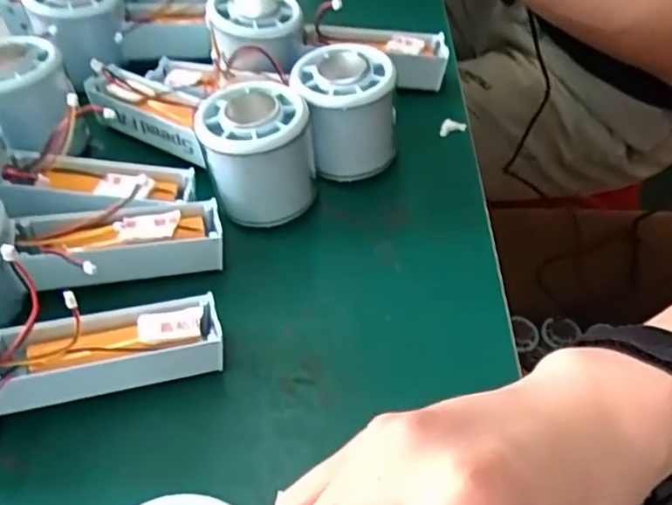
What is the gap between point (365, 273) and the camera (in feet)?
1.133

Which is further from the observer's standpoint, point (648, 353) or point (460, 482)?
point (648, 353)

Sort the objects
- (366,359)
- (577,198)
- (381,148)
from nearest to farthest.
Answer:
(366,359) → (381,148) → (577,198)

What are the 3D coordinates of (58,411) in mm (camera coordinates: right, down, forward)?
(-118, 68, 283)

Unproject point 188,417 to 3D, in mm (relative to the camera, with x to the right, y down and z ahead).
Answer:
(-65, 72, 290)

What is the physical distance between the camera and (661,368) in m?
0.239

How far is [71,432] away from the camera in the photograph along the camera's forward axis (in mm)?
281

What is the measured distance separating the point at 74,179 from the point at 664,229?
73.7 centimetres

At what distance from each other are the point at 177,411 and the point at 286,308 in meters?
0.073

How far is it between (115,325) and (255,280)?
7.9 centimetres

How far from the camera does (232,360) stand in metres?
0.308

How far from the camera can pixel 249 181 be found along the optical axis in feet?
1.087

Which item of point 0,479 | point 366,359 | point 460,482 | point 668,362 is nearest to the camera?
point 460,482

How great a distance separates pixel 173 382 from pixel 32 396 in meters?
0.057

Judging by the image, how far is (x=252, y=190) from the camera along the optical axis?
1.101 ft

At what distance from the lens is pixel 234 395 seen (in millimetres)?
299

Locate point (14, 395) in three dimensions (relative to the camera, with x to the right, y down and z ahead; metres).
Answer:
(-0.133, 0.059, 0.274)

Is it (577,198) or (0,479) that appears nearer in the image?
(0,479)

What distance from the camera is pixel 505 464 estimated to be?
18.1cm

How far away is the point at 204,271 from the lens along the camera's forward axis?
0.338 meters

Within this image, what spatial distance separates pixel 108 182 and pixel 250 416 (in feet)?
0.464

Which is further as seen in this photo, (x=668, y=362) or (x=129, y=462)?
(x=129, y=462)

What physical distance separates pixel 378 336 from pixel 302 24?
203 millimetres
